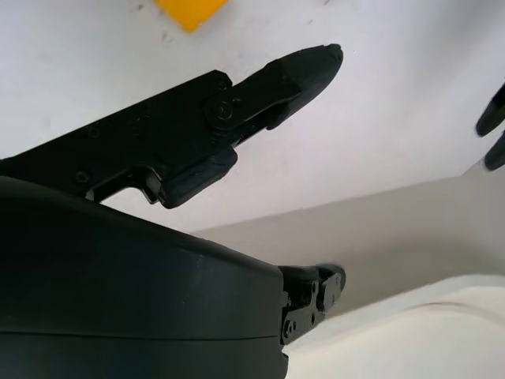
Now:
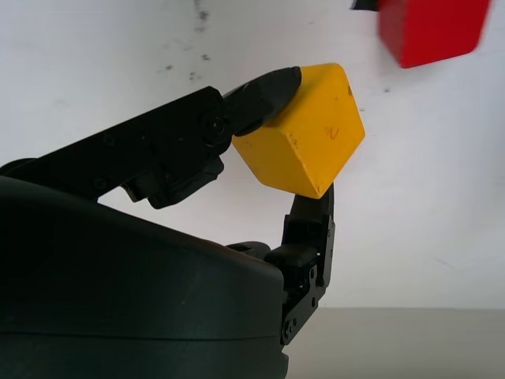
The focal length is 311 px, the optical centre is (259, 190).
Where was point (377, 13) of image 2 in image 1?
out of view
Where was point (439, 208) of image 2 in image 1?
[375, 103]
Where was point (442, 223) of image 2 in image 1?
[379, 115]
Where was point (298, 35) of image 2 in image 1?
out of view
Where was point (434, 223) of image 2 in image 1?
[373, 117]
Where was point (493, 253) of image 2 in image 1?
[421, 135]
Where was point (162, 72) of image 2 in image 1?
[129, 14]
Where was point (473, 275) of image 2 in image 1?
[408, 158]
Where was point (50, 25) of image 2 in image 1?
out of view
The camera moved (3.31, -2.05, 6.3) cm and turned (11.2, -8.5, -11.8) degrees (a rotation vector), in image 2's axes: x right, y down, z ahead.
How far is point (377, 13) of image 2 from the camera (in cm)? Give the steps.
Same point in image 1: out of view, so can't triangulate
Depth: about 21.3 cm
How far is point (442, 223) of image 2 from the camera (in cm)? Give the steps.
Same point in image 1: (379, 115)
Lens distortion: small
With the camera's turn undone = (379, 115) rotated by (-11.2, 8.5, 11.8) degrees = (440, 206)
Shift in y = 206 - 223 = -17 px
Pixels from centre = 206 - 190 = 16 px
Depth = (focal length * move down - pixels from centre * move ahead) / shift = (311 * (-2.05) - 16 * 6.3) / (-17) = (-637.55 - 100.8) / (-17) = -738.35 / (-17) = 43.4 cm
